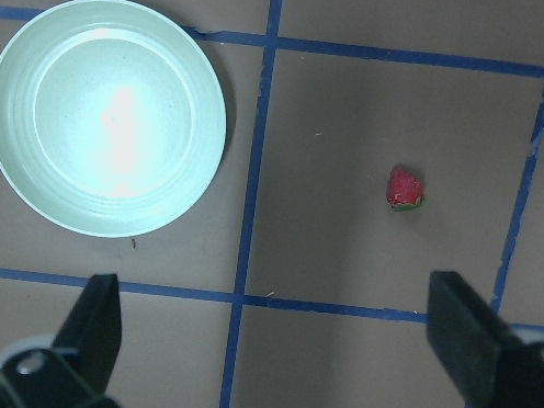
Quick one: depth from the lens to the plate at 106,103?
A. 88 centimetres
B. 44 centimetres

B

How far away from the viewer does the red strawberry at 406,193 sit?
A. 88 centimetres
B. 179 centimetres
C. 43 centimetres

C

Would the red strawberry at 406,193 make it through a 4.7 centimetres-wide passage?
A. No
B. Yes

B

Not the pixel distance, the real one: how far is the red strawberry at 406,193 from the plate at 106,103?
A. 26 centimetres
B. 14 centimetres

A

